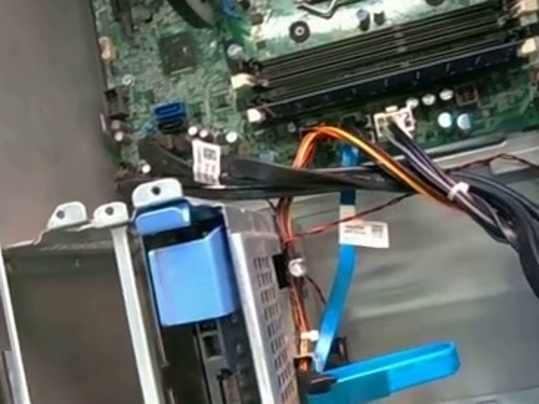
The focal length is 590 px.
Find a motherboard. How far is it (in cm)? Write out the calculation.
Position in the image: (260, 15)
Edge pixels: (98, 32), (537, 0)
Size in pixels = sqrt((537 - 98)^2 + (32 - 0)^2) = 440 px
Actual size ≈ 24.4 cm
Distance = focal length * actual size / size in pixels = 590 * 24.4 / 440 = 32.7 cm
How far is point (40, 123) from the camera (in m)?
0.282
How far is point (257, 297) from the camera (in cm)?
21.1
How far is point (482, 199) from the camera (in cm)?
25.7
